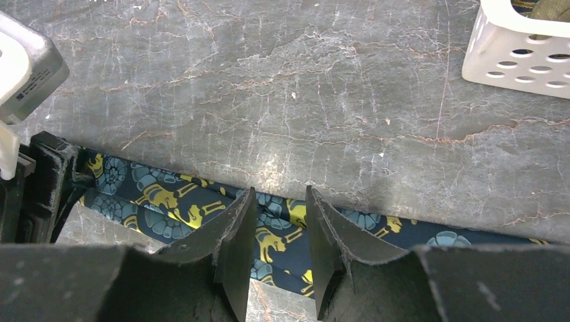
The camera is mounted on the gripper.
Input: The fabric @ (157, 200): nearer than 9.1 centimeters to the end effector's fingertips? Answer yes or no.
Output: no
